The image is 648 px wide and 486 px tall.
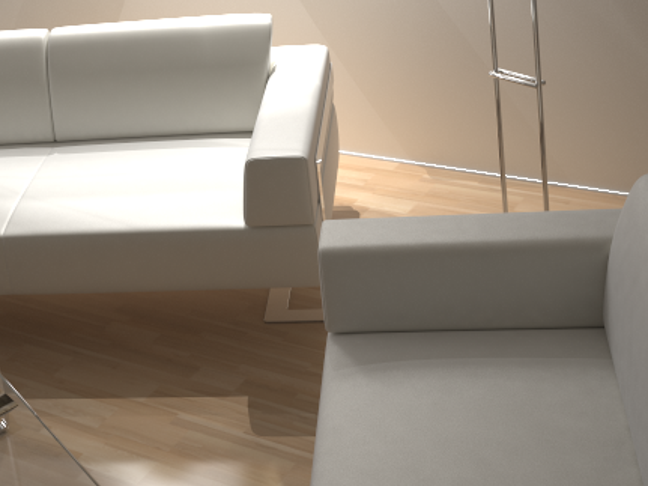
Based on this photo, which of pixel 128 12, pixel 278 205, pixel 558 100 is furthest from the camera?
pixel 128 12

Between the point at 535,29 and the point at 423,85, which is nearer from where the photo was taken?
the point at 535,29

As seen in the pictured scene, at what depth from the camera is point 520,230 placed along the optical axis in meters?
3.04

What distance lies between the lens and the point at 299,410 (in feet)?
11.6

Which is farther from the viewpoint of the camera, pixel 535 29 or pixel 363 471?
pixel 535 29

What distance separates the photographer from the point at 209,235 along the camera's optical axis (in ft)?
11.9

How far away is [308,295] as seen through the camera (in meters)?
4.03

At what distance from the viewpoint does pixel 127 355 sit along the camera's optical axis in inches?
150

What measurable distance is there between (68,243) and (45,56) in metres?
0.77

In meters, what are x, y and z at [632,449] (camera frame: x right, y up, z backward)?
(0.56, -0.37, -2.65)

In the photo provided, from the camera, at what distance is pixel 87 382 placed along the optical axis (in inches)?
146

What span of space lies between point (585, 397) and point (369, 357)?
0.46 m

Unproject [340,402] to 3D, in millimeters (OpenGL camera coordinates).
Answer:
(29, -321, -2865)

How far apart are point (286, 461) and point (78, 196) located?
1002 millimetres

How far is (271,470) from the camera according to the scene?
10.9ft

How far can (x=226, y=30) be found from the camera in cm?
406

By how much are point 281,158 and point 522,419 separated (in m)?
1.06

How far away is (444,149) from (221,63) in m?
0.97

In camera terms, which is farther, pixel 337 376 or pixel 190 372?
pixel 190 372

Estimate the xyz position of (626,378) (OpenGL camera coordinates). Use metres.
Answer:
(0.57, -0.24, -2.70)

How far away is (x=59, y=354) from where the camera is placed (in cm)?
385

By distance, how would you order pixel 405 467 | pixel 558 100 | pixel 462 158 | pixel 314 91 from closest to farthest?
1. pixel 405 467
2. pixel 314 91
3. pixel 558 100
4. pixel 462 158

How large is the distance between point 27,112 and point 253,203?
1.01 m
